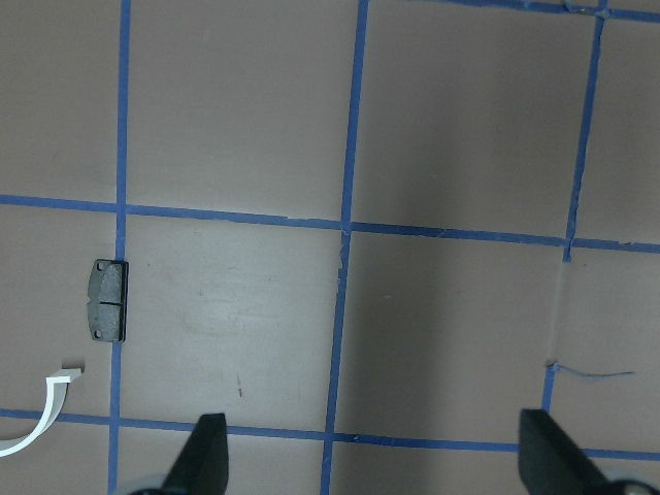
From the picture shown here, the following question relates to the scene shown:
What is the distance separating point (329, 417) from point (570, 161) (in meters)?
0.39

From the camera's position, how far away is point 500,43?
0.50m

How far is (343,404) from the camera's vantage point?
54.1 centimetres

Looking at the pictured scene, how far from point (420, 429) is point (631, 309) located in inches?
10.69

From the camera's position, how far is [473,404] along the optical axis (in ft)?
1.78

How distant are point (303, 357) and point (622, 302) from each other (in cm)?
36.0

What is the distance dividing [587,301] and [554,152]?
0.17 meters

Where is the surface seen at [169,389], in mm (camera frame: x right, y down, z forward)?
(-183, 157, 537)

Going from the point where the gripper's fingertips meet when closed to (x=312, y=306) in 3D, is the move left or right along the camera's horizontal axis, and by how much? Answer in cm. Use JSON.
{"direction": "left", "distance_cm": 3.4}

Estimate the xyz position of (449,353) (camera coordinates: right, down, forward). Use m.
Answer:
(0.130, 0.116, 0.535)

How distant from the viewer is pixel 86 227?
51.5 cm

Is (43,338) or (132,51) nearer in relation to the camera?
(132,51)

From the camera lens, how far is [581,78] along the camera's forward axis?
50.1 centimetres

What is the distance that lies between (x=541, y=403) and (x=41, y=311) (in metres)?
0.57

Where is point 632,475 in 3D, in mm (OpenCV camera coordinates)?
(351, 266, 557)

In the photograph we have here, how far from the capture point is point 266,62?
1.628ft

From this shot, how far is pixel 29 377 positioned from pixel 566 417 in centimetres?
60.9

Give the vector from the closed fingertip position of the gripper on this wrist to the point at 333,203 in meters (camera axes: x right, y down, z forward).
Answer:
(-0.012, -0.107, 0.354)

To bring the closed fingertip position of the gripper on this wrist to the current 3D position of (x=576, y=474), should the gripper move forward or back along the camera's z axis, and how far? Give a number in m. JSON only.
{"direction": "back", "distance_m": 0.049}

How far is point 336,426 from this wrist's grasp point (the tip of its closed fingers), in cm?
41.0

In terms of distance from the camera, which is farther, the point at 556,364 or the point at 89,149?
the point at 556,364

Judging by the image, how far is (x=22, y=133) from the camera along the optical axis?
1.649 feet

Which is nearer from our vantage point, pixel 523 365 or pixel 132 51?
pixel 132 51

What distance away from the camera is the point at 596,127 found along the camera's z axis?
1.665ft

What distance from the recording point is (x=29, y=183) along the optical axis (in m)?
0.51
